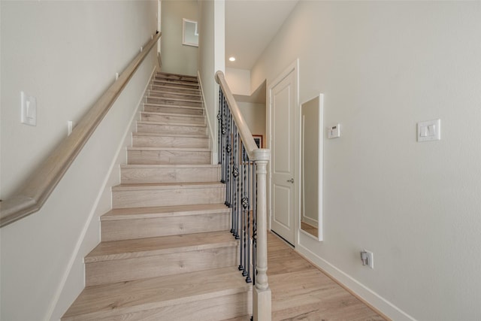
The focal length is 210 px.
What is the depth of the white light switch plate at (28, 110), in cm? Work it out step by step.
Edge pixels: (28, 95), (28, 125)
Real size ≈ 10.7 cm
Size in pixels = 125 − 95 = 30 px
Depth = focal length × real size ÷ size in pixels = 210 × 10.7 ÷ 30 = 74.9 cm
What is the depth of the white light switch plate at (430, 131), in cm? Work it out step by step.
Edge pixels: (416, 130), (440, 130)
Real size ≈ 14.7 cm
Size in pixels = 440 − 416 = 24 px
Depth = focal length × real size ÷ size in pixels = 210 × 14.7 ÷ 24 = 128.6 cm
